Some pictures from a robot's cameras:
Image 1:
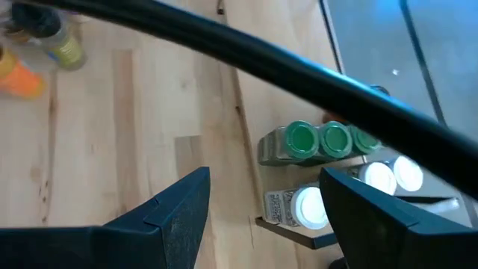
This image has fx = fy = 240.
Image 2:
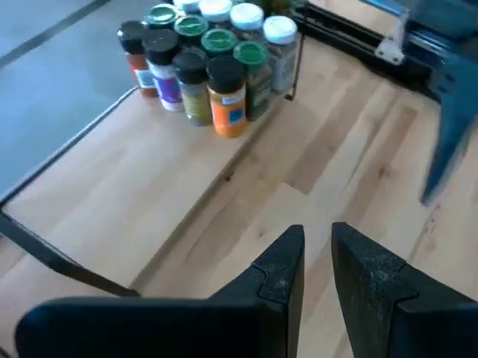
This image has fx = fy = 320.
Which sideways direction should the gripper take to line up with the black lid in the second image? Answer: left
